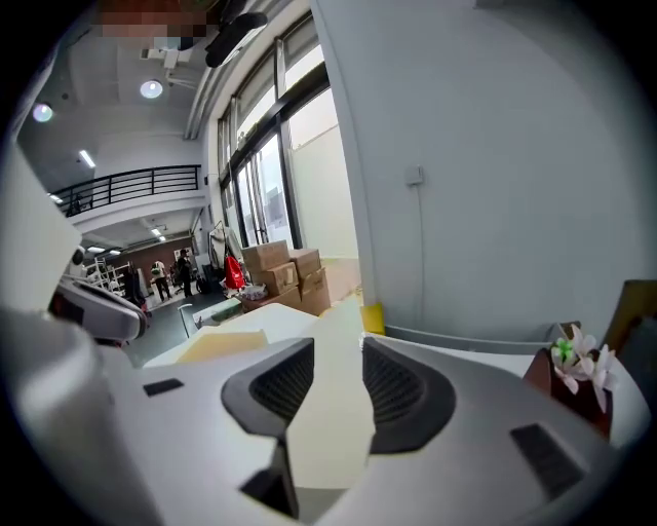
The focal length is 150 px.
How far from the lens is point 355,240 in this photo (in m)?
1.35

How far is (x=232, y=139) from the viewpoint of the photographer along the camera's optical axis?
2391 mm

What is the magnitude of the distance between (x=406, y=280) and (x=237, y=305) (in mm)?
1089

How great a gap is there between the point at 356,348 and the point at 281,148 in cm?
206.0

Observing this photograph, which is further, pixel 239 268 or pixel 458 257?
pixel 239 268

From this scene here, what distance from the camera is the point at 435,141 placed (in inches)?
21.36

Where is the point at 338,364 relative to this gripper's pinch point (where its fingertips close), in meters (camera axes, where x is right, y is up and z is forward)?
(0.019, -0.180, 0.207)

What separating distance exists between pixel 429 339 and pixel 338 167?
146.1 cm

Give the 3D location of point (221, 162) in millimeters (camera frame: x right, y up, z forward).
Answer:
(-2784, 2455, 2976)

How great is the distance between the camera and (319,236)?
63.63 inches

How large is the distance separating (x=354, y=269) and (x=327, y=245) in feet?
1.23

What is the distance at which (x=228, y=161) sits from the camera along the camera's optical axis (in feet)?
8.07

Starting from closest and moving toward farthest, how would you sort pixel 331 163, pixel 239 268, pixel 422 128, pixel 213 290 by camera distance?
pixel 422 128
pixel 331 163
pixel 239 268
pixel 213 290

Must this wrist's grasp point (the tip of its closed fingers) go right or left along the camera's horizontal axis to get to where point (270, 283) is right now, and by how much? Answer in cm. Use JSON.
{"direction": "left", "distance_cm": 40.4}

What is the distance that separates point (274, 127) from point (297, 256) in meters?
1.78

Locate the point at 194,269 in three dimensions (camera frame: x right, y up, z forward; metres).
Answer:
(-4.232, -0.255, 3.804)

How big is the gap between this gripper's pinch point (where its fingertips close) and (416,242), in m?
0.78

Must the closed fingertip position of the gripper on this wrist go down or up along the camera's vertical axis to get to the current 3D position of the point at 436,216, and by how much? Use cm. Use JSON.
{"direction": "up", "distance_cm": 26.8}

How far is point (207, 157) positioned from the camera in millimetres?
2796

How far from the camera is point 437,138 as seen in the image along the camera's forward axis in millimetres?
532

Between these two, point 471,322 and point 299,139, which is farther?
point 299,139

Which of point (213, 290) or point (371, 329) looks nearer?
point (371, 329)

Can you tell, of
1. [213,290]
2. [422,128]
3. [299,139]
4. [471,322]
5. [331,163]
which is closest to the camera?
[422,128]

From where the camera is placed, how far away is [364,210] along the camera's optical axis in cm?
85.7

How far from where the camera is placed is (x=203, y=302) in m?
2.68

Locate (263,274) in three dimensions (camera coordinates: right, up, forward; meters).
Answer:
(-0.465, -0.090, 0.980)

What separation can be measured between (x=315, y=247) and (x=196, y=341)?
4.734 feet
